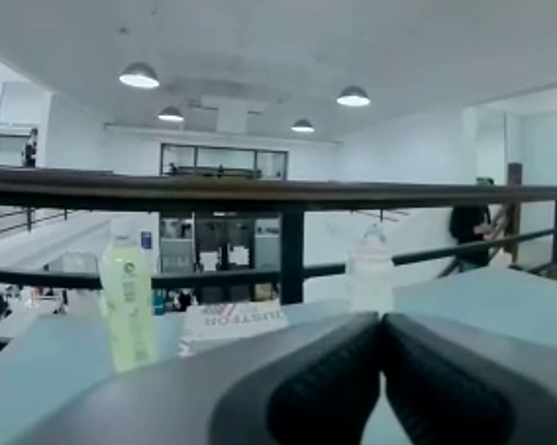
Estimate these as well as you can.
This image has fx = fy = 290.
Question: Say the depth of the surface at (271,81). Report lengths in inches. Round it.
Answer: I'd estimate 248in.

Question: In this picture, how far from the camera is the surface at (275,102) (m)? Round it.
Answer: Estimated at 6.66m.

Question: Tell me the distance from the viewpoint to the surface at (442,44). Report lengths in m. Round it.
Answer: Approximately 3.45m.

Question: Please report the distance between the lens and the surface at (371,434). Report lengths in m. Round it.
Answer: Roughly 0.30m from the viewpoint.

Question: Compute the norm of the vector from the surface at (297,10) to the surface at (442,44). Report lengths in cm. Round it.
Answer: I'd say 230cm.

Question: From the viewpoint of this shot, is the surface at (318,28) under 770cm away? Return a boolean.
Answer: True

